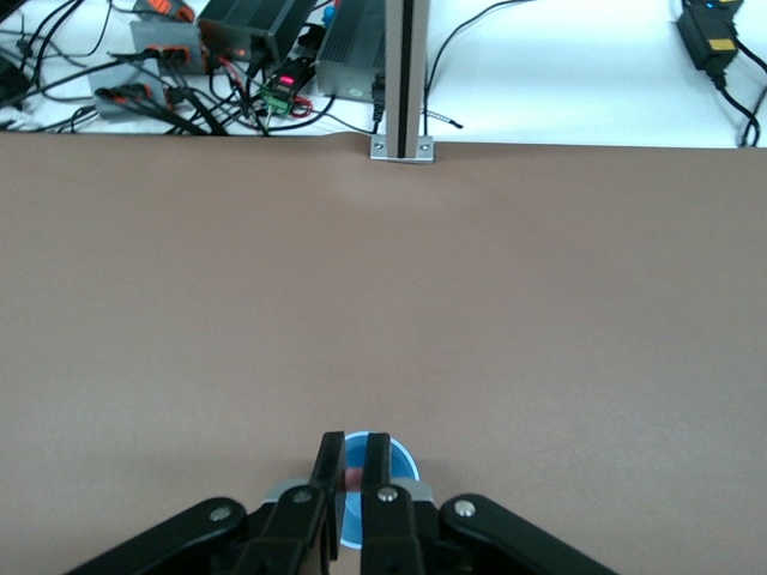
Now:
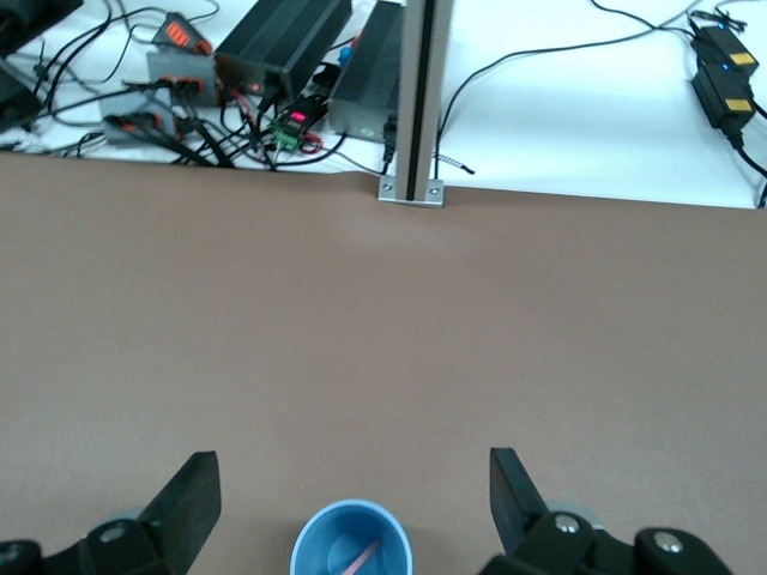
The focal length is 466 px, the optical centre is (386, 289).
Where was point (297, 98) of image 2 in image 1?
[284, 62]
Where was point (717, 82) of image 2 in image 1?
[701, 22]
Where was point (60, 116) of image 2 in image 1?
[49, 92]
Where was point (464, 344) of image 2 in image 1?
[459, 292]
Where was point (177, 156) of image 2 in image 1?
[171, 126]
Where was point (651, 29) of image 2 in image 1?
out of view
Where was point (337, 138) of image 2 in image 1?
[326, 100]
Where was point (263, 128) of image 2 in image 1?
[252, 94]
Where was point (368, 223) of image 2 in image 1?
[362, 182]
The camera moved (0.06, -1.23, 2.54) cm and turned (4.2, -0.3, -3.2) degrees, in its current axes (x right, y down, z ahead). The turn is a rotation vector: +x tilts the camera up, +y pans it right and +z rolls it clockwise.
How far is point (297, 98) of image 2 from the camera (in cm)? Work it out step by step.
Match in image 1: (284, 62)
Lens distortion: small
Without the rotation = (284, 62) rotated by (-4.2, 0.3, 3.2) degrees = (301, 98)
Shift in x = 301 − 297 = 4 px, too small to triangulate
Depth by eye ≈ 65.2 cm
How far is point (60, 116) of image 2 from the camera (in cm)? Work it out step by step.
Match in image 1: (49, 92)
Lens distortion: small
Without the rotation = (49, 92) rotated by (-4.2, 0.3, 3.2) degrees = (73, 114)
Shift in x = 73 − 60 = 13 px
Pixels from centre = 73 − 386 = -313 px
Depth = (focal length × move right − pixels from centre × move ahead) ÷ shift = (466 × 0.06 − (-313) × 2.54) ÷ 13 = (27.96 − (-795.02)) ÷ 13 = 822.98 ÷ 13 = 63.3 cm
